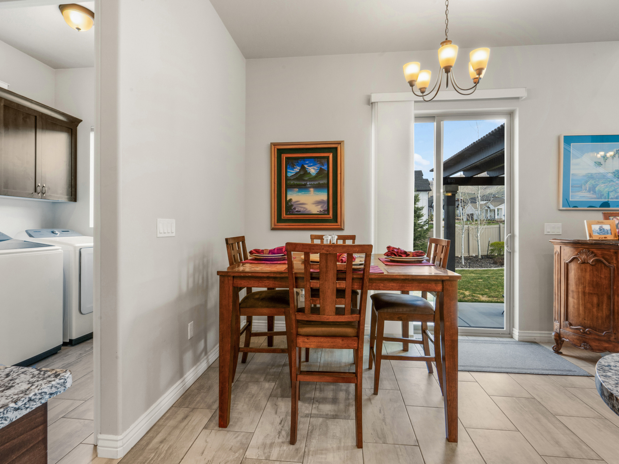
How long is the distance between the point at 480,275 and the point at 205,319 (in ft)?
8.96

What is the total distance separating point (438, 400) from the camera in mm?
1977

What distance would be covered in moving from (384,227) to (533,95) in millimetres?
1884

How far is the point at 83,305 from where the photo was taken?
286 cm

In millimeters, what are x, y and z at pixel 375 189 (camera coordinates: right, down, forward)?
(653, -424, 3147)

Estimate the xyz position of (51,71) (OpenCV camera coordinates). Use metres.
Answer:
(-2.69, -1.67, 3.37)

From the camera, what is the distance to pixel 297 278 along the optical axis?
5.90ft

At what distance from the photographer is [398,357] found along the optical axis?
202 centimetres

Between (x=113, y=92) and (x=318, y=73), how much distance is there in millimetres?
2238

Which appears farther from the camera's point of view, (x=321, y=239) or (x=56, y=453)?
(x=321, y=239)

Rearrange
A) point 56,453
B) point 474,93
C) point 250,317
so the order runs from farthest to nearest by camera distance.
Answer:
1. point 474,93
2. point 250,317
3. point 56,453

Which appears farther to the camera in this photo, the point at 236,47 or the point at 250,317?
the point at 236,47

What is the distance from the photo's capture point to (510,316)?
3.17m

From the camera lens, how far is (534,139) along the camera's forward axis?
3.01 m

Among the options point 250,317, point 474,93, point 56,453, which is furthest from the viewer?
point 474,93

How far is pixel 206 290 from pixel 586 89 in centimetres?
386

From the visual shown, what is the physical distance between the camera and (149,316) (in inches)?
68.2

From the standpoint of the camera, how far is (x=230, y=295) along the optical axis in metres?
1.78

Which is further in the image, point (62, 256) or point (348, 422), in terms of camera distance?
point (62, 256)

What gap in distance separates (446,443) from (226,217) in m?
2.25

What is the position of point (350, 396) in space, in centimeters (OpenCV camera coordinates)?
(26, 105, 202)

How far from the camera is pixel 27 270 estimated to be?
2.40 metres

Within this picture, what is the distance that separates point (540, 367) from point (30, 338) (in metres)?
3.87
